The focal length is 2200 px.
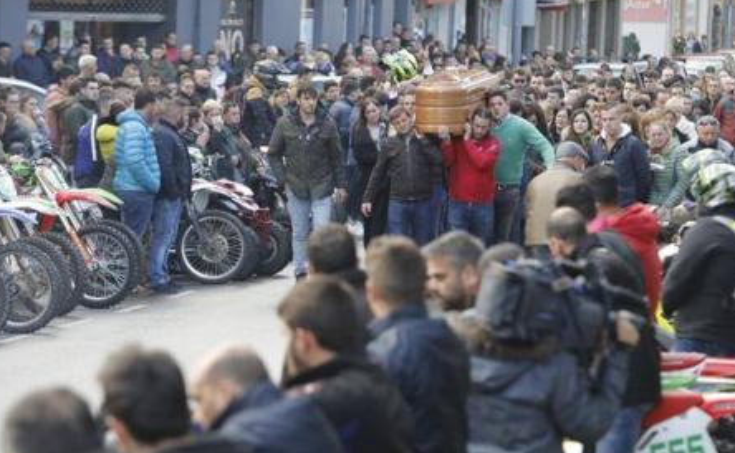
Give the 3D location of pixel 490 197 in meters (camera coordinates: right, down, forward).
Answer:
(0.95, -0.22, 16.94)

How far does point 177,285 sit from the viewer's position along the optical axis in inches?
726

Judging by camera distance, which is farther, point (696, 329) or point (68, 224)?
point (68, 224)

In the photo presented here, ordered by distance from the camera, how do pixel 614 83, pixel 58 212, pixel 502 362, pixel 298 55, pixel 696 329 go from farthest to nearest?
1. pixel 298 55
2. pixel 614 83
3. pixel 58 212
4. pixel 696 329
5. pixel 502 362

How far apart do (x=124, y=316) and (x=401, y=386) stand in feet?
33.4

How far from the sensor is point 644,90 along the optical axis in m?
25.7

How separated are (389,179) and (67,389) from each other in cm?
1170

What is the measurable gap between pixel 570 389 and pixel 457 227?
32.2 feet

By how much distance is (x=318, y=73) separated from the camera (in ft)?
94.0

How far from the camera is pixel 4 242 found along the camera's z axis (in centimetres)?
1596

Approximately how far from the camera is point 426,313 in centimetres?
708

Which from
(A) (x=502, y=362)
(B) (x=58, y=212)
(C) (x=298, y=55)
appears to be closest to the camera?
(A) (x=502, y=362)

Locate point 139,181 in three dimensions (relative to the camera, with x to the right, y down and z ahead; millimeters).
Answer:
(-1797, -360, 17431)

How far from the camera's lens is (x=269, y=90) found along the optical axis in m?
25.3

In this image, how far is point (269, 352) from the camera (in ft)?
50.8

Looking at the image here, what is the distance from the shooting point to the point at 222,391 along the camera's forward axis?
5865 mm

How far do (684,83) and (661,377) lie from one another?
2144 centimetres

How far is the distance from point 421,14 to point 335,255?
39.5 metres

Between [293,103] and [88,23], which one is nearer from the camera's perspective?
[293,103]

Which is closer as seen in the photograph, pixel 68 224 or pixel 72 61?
pixel 68 224

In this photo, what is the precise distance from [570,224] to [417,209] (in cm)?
772

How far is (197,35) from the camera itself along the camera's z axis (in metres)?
34.3

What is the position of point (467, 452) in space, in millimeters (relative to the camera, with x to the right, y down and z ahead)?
(323, 728, 7099)
